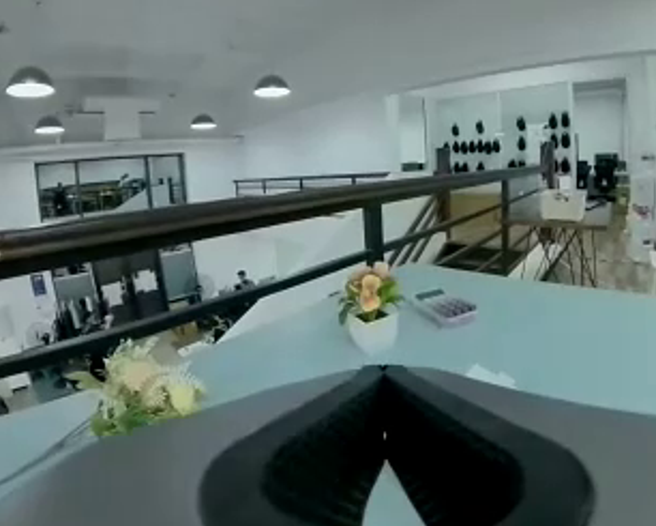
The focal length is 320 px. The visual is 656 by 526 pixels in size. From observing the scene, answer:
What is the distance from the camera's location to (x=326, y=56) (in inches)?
164.87

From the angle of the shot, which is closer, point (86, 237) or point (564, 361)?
point (564, 361)

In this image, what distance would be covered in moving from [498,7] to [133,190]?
643.9 centimetres

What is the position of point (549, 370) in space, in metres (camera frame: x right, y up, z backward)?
(0.325, -0.176, -0.419)

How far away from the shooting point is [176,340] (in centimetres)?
519.0

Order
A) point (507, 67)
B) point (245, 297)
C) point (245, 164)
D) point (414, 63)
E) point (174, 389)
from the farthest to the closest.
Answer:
point (245, 164)
point (414, 63)
point (507, 67)
point (245, 297)
point (174, 389)

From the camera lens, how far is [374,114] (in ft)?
13.973

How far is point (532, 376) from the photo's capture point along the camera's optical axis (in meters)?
0.417

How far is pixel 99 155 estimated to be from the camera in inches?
200.62

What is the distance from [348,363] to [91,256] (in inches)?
19.47

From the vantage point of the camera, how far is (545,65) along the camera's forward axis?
7.952ft

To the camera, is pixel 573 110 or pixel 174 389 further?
pixel 573 110

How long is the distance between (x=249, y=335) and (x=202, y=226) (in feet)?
0.799

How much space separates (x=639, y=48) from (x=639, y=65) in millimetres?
1500

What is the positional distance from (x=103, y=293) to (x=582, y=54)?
8.546 metres

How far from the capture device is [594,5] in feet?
5.913

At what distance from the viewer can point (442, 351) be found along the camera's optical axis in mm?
526

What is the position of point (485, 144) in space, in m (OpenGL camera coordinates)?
(2.584, 1.900, -4.648)

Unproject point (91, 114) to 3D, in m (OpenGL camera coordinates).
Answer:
(-4.116, 2.293, -4.599)

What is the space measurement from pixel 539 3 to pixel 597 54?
82.3 centimetres

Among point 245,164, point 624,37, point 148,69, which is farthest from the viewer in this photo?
point 245,164

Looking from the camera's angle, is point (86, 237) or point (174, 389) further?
point (86, 237)

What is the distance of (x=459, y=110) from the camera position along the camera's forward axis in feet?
15.507
